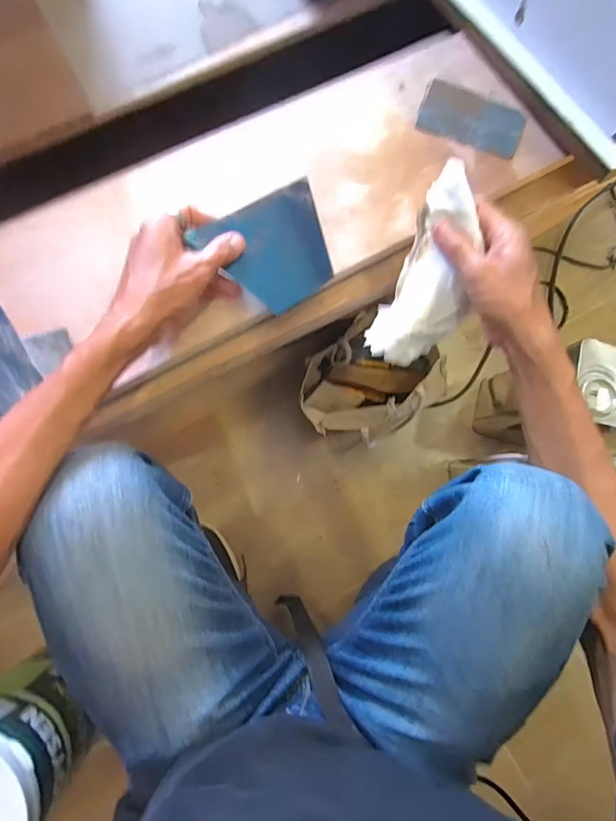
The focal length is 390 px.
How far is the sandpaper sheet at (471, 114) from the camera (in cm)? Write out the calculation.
Endpoints: (421, 102), (522, 136)
Physical span ≈ 12.2 cm
Span in the image = √((522 − 421)² + (136 − 102)²) = 107 px
Distance = focal length × physical span ÷ span in the image = 390 × 12.2 ÷ 107 = 44.5 cm
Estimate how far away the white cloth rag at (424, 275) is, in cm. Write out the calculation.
Endpoints: (463, 161), (376, 357)
Physical span ≈ 20.9 cm
Span in the image = √((463 − 376)² + (357 − 161)²) = 214 px
Distance = focal length × physical span ÷ span in the image = 390 × 20.9 ÷ 214 = 38.1 cm
